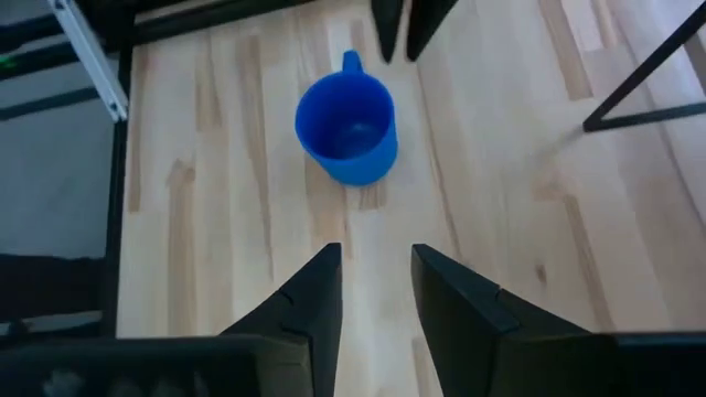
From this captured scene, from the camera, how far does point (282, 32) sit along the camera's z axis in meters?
0.45

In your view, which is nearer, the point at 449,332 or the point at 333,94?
the point at 449,332

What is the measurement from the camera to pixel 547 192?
0.34m

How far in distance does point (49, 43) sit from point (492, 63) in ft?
1.97

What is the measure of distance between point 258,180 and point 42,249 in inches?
11.38

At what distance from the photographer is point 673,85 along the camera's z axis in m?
0.35

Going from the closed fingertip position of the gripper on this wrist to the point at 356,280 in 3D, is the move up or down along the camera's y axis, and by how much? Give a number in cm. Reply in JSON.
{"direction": "down", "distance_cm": 6.4}

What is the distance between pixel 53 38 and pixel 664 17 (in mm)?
759

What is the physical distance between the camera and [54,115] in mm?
485

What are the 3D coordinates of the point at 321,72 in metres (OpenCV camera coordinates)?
(-0.037, -0.149, 0.424)

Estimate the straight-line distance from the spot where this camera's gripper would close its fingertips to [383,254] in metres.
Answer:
0.25

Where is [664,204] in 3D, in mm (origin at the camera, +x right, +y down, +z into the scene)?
(284, 6, 323)

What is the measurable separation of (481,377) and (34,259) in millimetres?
555

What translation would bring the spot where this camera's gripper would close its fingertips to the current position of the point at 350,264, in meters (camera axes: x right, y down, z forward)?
(-0.013, 0.048, 0.254)

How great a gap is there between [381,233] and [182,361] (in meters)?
0.34

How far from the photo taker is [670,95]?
346mm

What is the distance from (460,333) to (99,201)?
1.612 ft

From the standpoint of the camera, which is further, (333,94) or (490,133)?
(490,133)

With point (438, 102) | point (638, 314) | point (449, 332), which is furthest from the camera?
point (438, 102)

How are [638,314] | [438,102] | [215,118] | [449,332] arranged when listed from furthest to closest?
[215,118], [438,102], [638,314], [449,332]

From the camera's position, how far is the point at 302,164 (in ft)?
1.31

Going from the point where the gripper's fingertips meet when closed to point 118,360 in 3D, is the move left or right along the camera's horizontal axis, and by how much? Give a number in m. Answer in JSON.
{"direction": "left", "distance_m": 0.033}

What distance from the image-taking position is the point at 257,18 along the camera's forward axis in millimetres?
464

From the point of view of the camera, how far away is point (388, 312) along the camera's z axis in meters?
0.34

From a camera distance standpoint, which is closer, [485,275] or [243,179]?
[485,275]

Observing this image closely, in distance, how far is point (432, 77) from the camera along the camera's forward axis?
0.40m

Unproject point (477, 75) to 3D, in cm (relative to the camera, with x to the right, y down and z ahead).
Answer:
(13.5, -13.3, 38.7)
